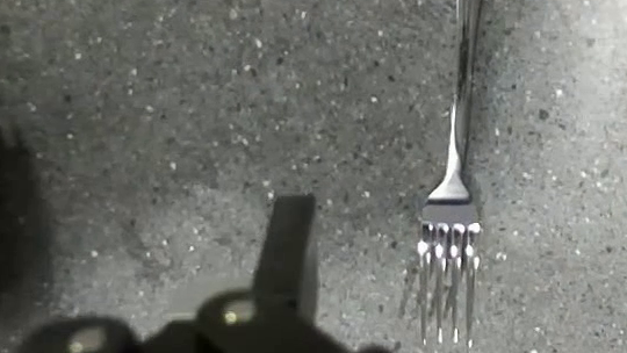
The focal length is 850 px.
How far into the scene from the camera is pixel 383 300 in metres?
0.376

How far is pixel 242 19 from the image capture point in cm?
33.9

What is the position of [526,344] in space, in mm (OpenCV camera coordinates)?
(96, 75, 380)

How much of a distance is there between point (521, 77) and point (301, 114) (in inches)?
3.60

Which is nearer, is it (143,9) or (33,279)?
(143,9)

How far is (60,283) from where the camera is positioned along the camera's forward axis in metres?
0.380

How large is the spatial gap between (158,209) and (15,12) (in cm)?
9.7

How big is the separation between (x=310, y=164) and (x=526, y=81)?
95mm

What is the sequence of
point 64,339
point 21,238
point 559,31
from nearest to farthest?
point 64,339, point 559,31, point 21,238

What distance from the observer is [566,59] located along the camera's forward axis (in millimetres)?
337

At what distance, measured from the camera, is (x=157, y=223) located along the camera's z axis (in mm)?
368

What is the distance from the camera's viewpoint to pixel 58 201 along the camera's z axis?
368 millimetres

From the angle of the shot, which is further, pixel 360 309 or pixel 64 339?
pixel 360 309

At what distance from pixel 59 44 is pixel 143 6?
0.123ft

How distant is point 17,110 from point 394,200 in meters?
0.158

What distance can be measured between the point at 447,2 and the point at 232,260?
0.143 m

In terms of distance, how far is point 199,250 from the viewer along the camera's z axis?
0.372 m

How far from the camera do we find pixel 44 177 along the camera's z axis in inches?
14.35

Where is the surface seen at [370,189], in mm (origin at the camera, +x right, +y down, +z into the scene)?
(25, 5, 360)

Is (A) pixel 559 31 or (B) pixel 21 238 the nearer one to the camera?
(A) pixel 559 31

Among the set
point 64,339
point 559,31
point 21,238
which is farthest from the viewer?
point 21,238

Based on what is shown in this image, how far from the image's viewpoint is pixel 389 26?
336 mm

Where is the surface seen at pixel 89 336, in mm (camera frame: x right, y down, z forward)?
(-28, 20, 110)
